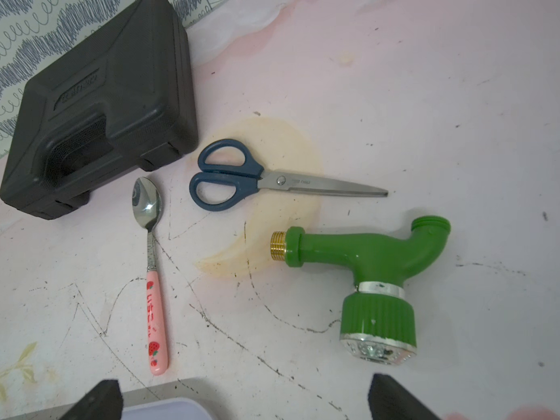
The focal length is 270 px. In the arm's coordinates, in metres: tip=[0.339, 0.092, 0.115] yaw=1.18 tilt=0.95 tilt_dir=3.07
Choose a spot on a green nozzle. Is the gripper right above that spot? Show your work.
Green nozzle: at (373, 267)
Going straight down, the gripper lands at: (303, 381)
Gap right in the image ≈ 0.052 m
Gap up in the image ≈ 0.058 m
Image right, in the arm's axes = (cos(yaw), sin(yaw)) = (cos(1.18), sin(1.18)) = (0.381, 0.925)
Image up, in the arm's axes = (-sin(yaw), cos(yaw)) = (-0.925, 0.381)
Move = gap right · image right + gap up · image up = 0.052 · (0.381, 0.925) + 0.058 · (-0.925, 0.381) = (-0.034, 0.070) m
Target = tip + move = (0.339, 0.092) + (-0.034, 0.070) = (0.305, 0.162) m
Distance to move = √((-0.034)² + 0.070²) = 0.078 m
Lined up (within 0.02 m)? 0.078 ≥ 0.02, so no
